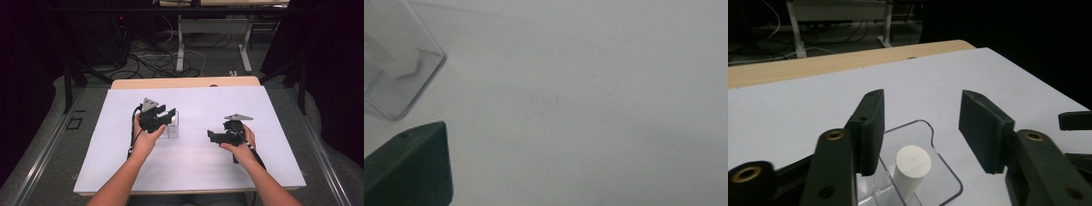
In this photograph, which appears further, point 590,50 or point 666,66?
point 590,50

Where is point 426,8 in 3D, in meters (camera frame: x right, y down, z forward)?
(-0.095, -0.076, 0.283)

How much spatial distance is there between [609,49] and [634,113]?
51mm

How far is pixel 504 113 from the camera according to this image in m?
0.201

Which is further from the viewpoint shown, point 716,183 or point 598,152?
point 598,152

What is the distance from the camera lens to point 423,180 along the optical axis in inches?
3.16

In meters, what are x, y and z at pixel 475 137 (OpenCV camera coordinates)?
(-0.040, 0.020, 0.197)

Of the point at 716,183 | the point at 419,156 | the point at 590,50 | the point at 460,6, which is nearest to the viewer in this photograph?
the point at 419,156

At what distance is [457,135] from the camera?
20.1 centimetres

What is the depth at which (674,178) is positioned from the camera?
153 millimetres

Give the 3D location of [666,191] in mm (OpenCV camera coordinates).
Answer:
(56, 41, 151)

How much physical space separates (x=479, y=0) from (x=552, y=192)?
0.173m

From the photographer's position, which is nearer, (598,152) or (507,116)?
(598,152)

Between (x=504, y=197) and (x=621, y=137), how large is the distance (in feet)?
0.222

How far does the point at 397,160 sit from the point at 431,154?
1.1cm

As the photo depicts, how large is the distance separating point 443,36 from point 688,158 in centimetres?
19.1

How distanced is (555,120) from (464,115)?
0.058m

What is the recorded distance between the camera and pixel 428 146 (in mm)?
82

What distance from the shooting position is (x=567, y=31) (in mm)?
227

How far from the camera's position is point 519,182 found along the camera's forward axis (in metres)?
0.174

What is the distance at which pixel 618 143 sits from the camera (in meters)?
0.171

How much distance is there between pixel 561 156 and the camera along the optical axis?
0.176m

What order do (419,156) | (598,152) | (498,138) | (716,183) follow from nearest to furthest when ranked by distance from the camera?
(419,156) → (716,183) → (598,152) → (498,138)
